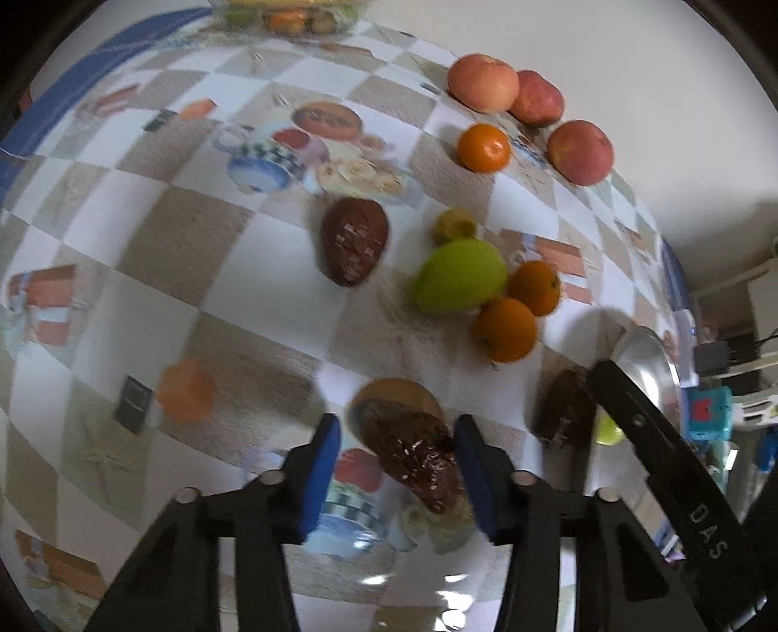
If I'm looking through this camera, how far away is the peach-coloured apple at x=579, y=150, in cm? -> About 21.4 cm from the camera.
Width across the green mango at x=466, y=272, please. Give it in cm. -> 3.5 cm
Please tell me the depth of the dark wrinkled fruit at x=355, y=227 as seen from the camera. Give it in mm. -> Depth: 130 mm.
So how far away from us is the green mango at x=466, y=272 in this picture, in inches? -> I'd estimate 5.4 in.
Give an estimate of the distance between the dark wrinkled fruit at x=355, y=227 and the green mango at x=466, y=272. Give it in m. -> Roughly 0.056 m in a straight line.
